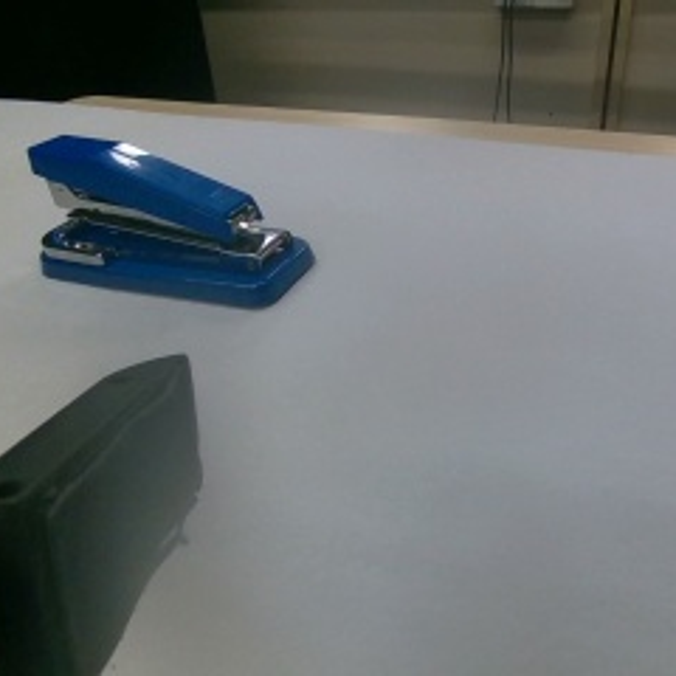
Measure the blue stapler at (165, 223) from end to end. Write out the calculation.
Physical span ~ 12.7 cm
Edges: (57, 205), (307, 247)
Span in the image = sqrt((307 - 57)**2 + (247 - 205)**2) = 254 px
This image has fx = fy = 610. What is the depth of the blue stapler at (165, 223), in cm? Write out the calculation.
Distance = focal length * physical span / span in the image = 610 * 12.7 / 254 = 30.5 cm
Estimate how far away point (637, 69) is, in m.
1.350
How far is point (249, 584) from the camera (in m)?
0.160
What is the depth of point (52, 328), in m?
0.262
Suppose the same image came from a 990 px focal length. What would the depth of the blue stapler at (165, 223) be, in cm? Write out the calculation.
Distance = focal length * physical span / span in the image = 990 * 12.7 / 254 = 49.5 cm
